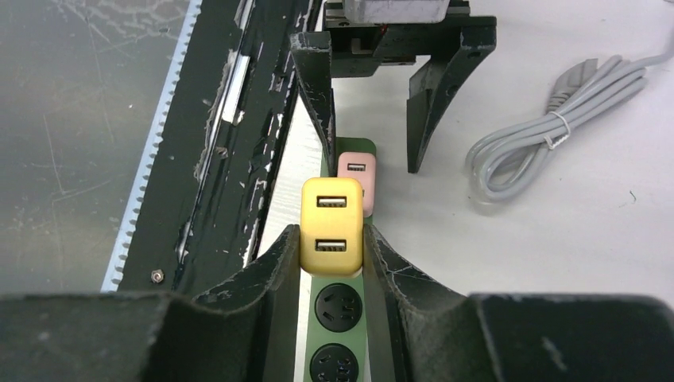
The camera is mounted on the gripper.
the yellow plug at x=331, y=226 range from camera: 13.4 cm
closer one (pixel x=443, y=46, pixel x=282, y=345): pixel x=282, y=345
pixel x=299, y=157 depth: 31.9 cm
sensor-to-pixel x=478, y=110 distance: 31.3 cm
